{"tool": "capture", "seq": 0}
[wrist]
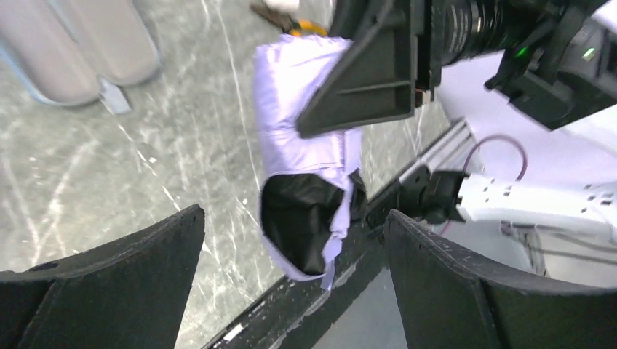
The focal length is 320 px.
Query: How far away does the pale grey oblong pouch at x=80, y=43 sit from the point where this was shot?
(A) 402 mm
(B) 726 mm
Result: A
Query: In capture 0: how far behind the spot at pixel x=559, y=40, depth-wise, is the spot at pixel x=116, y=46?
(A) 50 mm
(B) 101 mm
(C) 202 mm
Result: C
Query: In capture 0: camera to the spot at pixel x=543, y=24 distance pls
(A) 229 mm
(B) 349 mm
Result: A
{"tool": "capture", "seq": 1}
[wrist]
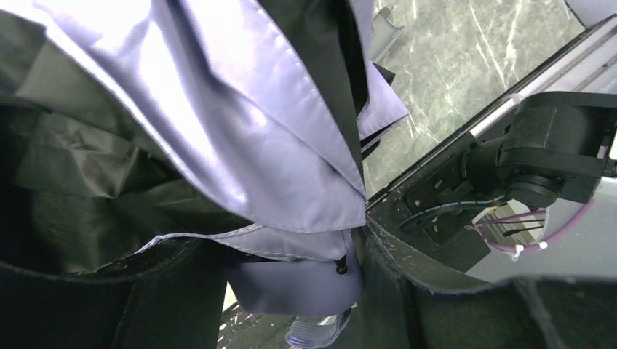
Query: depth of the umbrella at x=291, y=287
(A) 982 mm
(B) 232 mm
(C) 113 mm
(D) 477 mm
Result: C
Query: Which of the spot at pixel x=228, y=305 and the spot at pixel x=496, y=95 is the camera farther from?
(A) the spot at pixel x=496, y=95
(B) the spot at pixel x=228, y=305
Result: A
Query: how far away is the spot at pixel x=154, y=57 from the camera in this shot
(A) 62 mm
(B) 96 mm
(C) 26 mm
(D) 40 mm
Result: A
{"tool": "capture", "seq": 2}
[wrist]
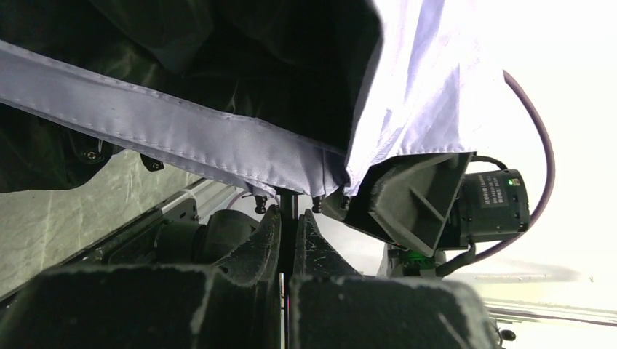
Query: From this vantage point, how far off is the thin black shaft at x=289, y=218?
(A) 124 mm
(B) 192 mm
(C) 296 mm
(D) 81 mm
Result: A
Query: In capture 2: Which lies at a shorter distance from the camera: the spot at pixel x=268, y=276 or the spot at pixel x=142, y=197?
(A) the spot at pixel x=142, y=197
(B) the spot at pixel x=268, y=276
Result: B
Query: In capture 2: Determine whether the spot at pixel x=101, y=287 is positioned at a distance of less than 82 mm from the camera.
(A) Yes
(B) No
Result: A
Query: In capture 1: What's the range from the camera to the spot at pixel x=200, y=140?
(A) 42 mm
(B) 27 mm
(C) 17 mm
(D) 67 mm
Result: D
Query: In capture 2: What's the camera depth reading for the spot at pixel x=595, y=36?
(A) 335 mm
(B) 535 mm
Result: B
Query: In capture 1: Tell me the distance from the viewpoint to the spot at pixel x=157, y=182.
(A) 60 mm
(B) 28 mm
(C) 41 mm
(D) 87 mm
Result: D
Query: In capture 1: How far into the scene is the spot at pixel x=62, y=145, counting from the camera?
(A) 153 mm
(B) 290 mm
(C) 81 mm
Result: C
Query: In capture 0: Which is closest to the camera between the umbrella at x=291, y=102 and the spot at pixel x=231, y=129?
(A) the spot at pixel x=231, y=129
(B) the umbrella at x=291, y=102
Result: B
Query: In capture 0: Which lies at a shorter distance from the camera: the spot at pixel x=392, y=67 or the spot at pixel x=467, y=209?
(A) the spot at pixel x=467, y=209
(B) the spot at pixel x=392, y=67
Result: B
